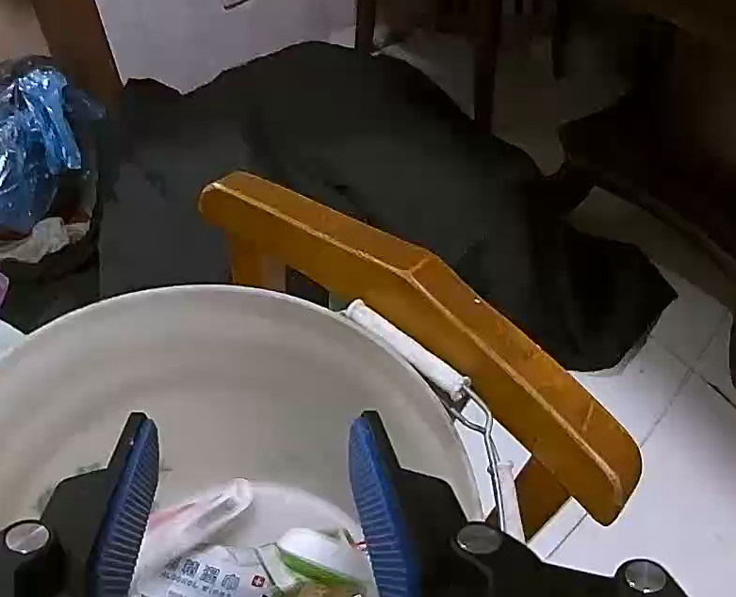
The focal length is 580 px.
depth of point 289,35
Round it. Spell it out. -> One hundred thirty centimetres
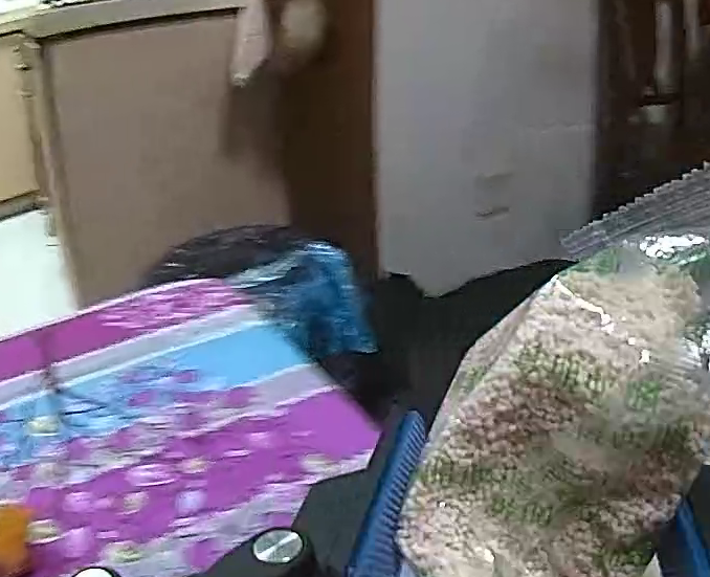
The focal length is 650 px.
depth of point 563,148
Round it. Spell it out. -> One hundred forty-nine centimetres
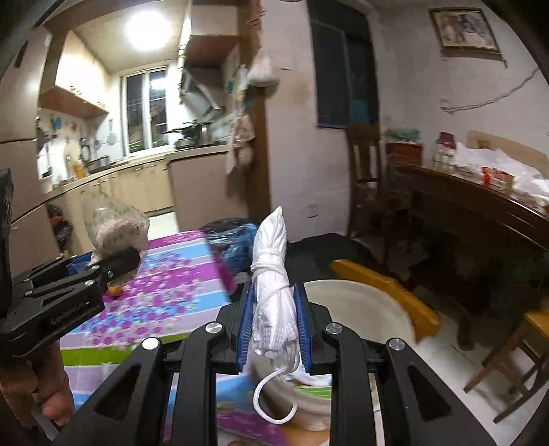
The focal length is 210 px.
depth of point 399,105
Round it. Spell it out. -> One hundred thirty-nine centimetres
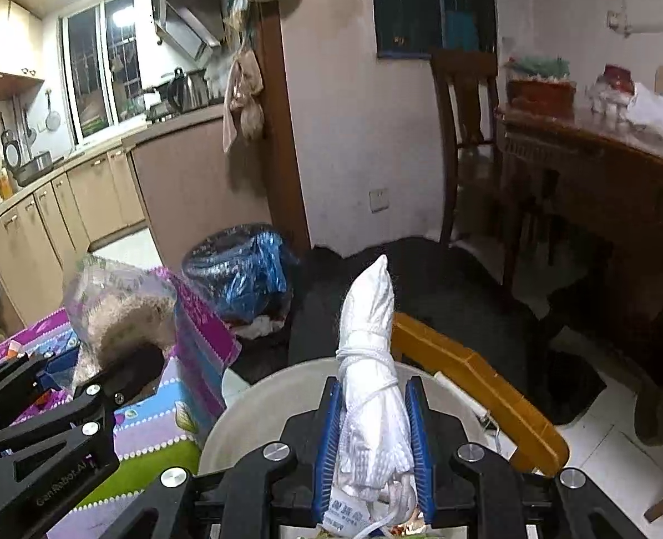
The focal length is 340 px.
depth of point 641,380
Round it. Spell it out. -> Fifty-eight centimetres
